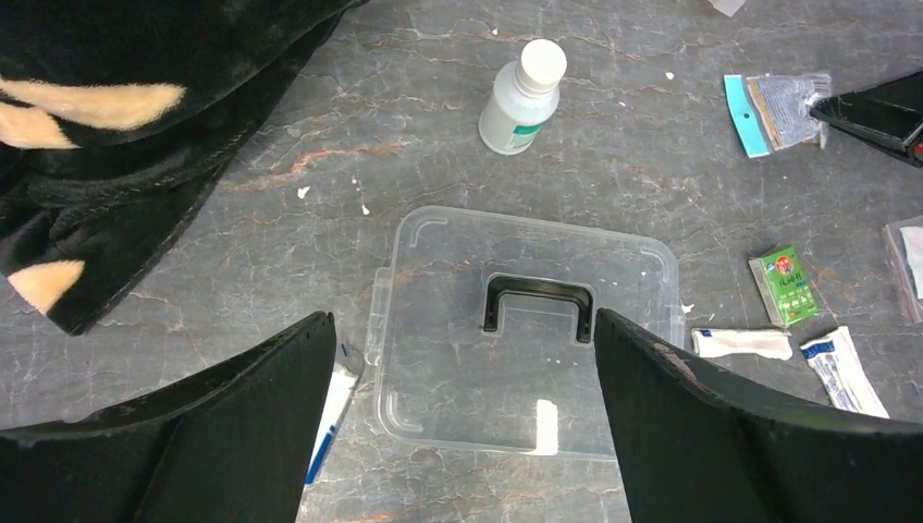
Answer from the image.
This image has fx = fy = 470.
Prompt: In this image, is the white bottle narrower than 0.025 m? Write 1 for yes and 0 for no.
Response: 0

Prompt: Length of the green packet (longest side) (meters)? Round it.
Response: About 0.06 m.

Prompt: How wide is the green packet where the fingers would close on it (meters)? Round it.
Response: About 0.04 m.

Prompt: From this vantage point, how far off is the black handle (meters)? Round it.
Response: About 0.34 m.

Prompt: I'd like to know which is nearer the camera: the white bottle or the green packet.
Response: The white bottle.

